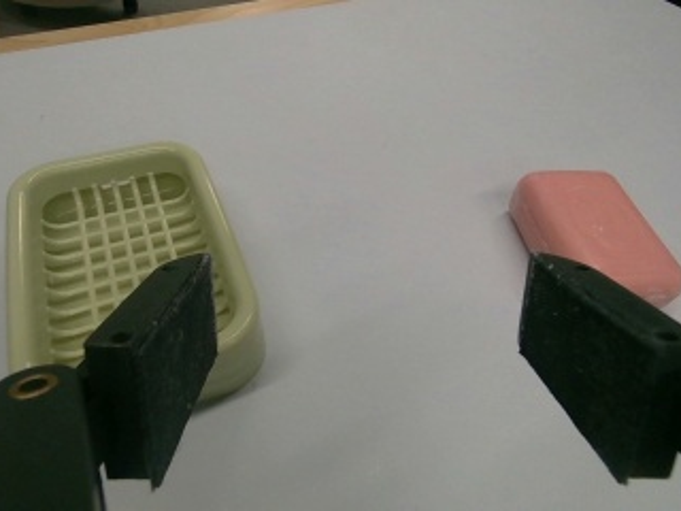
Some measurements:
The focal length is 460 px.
1. How far does the spot at x=628, y=388 lie from the point of view of this shot in m? Return JSON.
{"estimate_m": 0.071}
2. Checking: how far is the spot at x=667, y=26 from my camera right now in m? Return JSON.
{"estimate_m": 0.459}
3. checking depth order, the spot at x=260, y=94 or the spot at x=477, y=433 nearer the camera? Return JSON.
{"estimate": "spot at x=477, y=433"}
